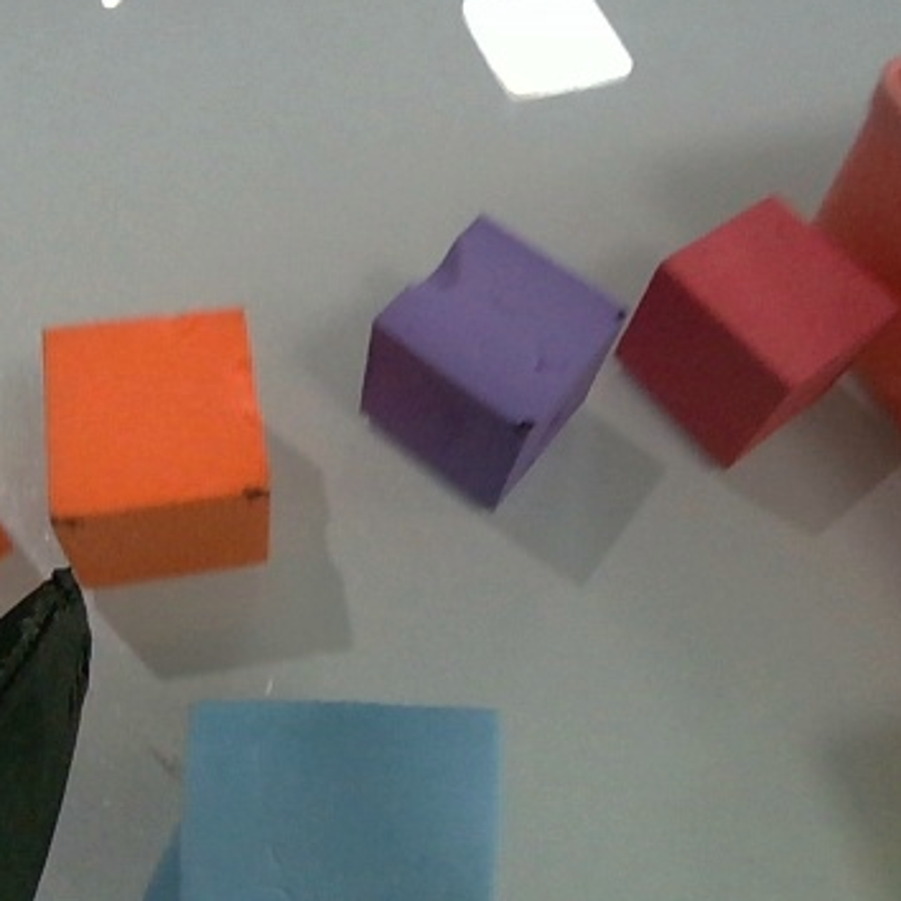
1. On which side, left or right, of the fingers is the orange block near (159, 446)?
left
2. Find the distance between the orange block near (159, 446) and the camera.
around 27.9cm
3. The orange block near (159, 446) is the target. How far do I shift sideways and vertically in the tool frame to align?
left 7.0cm; down 9.3cm
